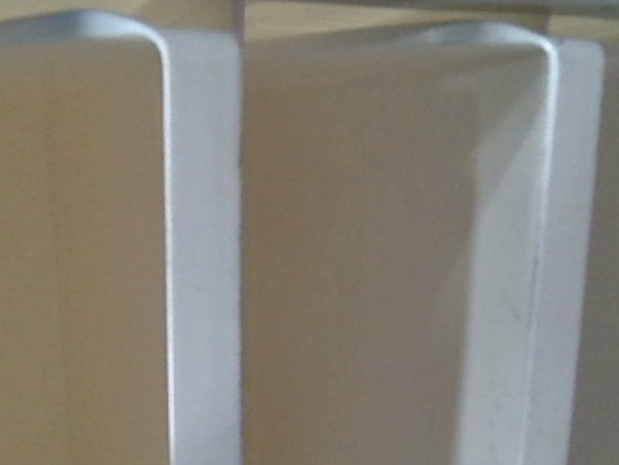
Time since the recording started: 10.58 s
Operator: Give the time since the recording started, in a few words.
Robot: 10.58 s
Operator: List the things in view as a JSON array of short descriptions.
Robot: ["pale panels with rounded corners", "light yellowish surface behind"]
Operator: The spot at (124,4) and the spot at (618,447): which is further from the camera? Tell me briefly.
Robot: The spot at (618,447) lies farther out.
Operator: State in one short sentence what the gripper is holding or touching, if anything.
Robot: No gripper can be seen, and nothing is visibly being held.
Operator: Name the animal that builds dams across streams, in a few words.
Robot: The beaver
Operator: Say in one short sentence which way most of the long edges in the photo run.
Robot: Most of the long edges run up and down.
